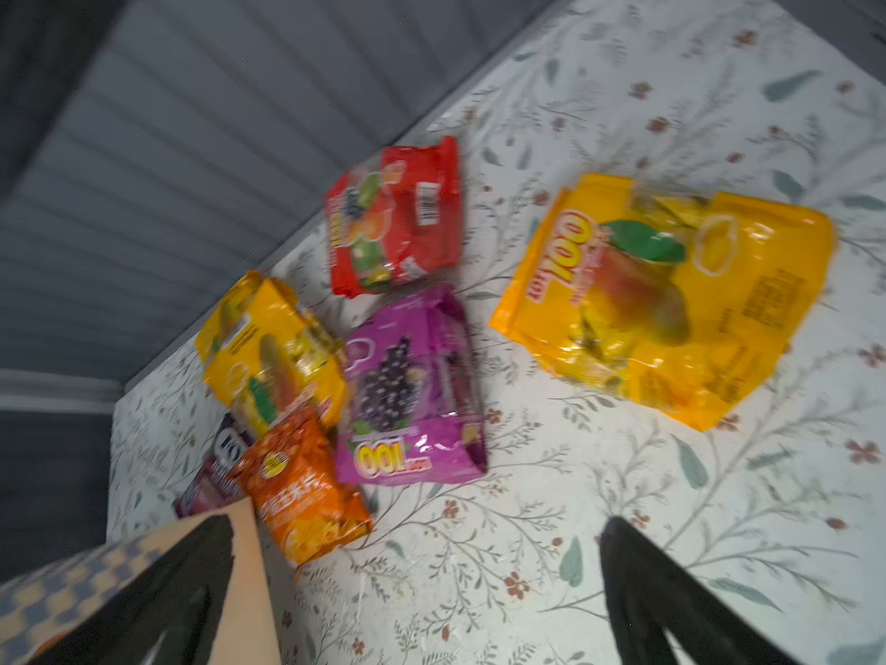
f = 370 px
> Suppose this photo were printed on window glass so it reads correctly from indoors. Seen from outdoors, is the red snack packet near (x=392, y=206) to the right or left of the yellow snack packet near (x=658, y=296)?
right
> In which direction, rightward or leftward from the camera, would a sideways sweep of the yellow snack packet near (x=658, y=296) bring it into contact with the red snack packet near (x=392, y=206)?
leftward
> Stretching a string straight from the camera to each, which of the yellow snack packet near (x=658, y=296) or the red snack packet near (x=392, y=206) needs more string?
the red snack packet
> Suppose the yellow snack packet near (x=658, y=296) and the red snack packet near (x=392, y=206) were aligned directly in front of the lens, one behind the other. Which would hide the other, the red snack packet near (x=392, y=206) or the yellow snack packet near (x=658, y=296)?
the yellow snack packet
